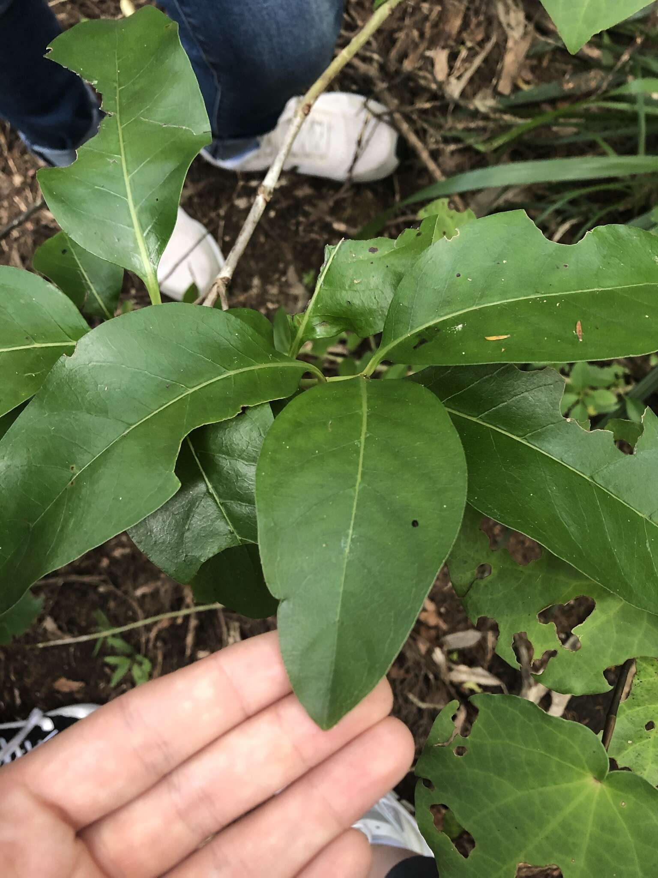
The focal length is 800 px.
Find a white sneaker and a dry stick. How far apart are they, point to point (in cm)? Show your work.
White sneaker: pixel (327, 140), depth ≈ 75.7 cm
Dry stick: pixel (127, 628), depth ≈ 69.9 cm
Gap in the image plane ≈ 48.3 cm
Depth gap = 75.7 − 69.9 = 5.8 cm
Straight-line distance = √(gap in the image plane² + depth gap²) = √(48.3² + 5.8²) = 48.6 cm
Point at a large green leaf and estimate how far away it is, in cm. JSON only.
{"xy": [354, 528], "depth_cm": 32.8}
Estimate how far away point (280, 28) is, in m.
0.57
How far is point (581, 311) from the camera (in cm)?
35.6
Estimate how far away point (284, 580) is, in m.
0.33
